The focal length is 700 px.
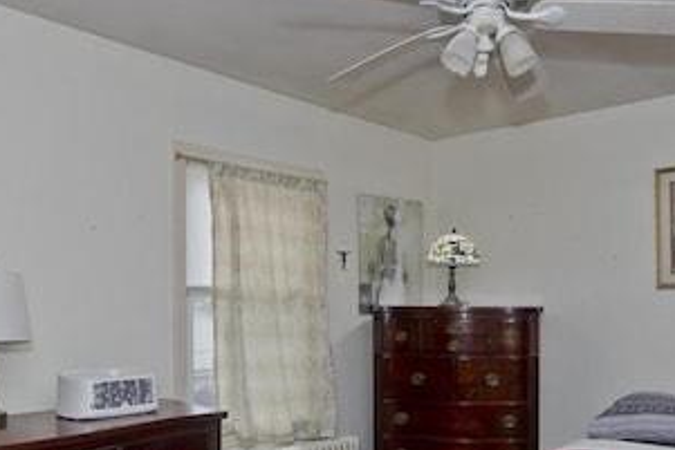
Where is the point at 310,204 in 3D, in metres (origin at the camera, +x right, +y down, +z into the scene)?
(-0.13, -0.10, 3.93)

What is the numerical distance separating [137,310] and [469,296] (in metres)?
2.08

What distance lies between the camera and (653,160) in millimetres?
3658

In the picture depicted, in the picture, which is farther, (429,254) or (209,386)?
(429,254)

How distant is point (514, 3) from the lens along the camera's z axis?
2131mm

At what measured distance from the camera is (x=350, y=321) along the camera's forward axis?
13.5 feet

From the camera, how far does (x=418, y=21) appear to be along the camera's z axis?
286 centimetres

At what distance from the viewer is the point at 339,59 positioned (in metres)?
3.33

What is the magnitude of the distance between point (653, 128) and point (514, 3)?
1945mm

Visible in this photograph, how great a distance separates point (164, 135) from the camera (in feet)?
11.2

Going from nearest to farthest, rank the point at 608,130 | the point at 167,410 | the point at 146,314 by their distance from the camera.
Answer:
the point at 167,410 → the point at 146,314 → the point at 608,130

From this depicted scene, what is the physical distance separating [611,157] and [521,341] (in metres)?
1.16

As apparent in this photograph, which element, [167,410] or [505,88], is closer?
[167,410]

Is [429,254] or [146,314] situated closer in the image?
[146,314]

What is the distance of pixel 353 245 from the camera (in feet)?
13.7

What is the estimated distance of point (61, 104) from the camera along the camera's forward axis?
10.1 ft

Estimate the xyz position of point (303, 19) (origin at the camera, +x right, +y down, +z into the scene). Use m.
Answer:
(-0.11, -0.79, 2.91)

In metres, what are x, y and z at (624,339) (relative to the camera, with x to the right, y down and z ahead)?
(1.58, 0.62, 3.65)

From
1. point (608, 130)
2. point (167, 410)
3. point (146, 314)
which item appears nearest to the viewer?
point (167, 410)

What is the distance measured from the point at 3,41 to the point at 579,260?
2.91 metres

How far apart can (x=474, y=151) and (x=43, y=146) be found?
2.49m

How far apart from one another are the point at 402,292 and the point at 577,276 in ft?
3.61

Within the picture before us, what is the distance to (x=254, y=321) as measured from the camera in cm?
363
